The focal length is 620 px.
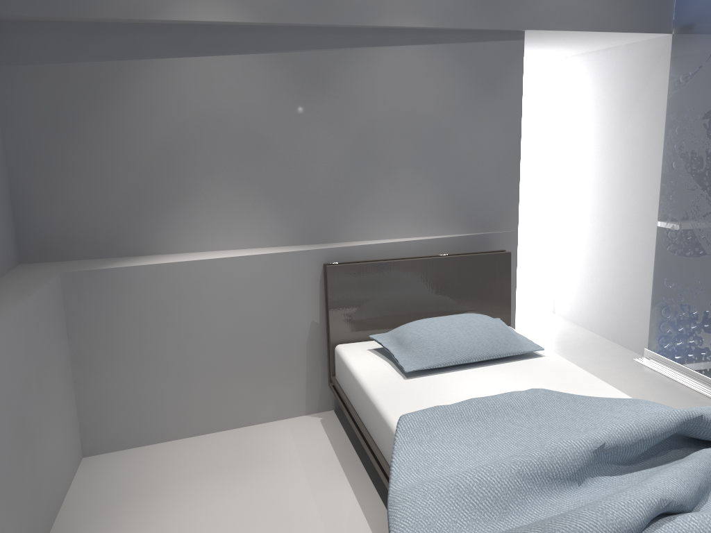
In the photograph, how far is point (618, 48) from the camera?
4.05 metres

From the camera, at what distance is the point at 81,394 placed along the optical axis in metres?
2.86

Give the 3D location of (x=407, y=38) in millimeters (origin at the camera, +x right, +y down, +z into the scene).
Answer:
(272, -1186, 3201)

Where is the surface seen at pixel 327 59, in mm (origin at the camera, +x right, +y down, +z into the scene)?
(-142, -1049, 3116)

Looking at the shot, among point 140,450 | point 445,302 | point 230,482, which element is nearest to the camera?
point 230,482

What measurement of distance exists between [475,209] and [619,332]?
1.58 meters

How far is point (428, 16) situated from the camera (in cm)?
316

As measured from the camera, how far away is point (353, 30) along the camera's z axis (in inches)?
123

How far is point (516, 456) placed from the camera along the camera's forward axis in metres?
1.77

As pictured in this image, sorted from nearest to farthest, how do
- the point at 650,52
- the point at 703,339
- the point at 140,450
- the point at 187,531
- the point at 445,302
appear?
the point at 187,531, the point at 140,450, the point at 445,302, the point at 703,339, the point at 650,52

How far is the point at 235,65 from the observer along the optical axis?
119 inches

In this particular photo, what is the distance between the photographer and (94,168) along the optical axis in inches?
116

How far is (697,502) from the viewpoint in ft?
5.39

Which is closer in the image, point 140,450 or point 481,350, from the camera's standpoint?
point 481,350

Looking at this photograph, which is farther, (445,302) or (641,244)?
(641,244)

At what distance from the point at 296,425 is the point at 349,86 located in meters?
1.77

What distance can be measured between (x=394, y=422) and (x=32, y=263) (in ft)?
6.29

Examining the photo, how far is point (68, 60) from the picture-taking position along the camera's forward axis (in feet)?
9.25

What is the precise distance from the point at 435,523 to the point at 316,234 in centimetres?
192

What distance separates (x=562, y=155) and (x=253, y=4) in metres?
2.80

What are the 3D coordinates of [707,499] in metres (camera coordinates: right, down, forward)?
(0.96, 0.64, 1.68)

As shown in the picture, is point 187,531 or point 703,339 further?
point 703,339

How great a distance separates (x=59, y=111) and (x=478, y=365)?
2.26m
